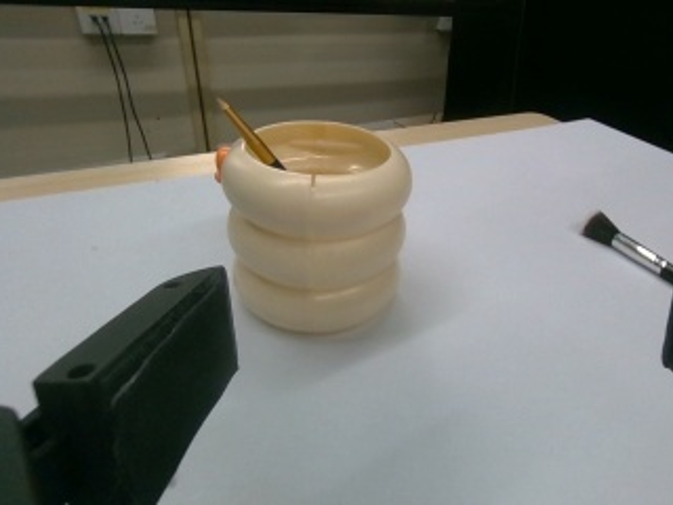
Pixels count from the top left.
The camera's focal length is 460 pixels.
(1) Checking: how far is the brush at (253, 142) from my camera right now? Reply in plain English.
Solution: The depth of the brush at (253, 142) is 23.8cm.
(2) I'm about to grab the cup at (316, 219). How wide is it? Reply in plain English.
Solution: Edge to edge, the cup at (316, 219) spans 9.6cm.
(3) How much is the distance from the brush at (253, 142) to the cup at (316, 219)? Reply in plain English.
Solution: The distance from the brush at (253, 142) to the cup at (316, 219) is 6.0cm.
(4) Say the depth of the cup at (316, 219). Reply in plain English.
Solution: The cup at (316, 219) sits 21.7cm from the camera.
